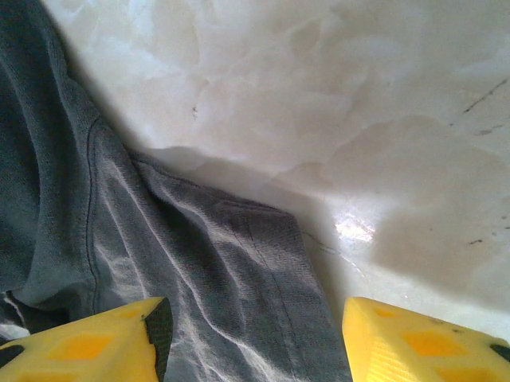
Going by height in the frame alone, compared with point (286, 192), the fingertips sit lower.
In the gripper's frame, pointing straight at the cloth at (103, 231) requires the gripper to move down.
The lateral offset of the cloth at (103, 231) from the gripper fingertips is 8 cm to the left.
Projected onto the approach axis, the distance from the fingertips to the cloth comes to 8 cm.
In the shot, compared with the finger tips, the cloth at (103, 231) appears higher.
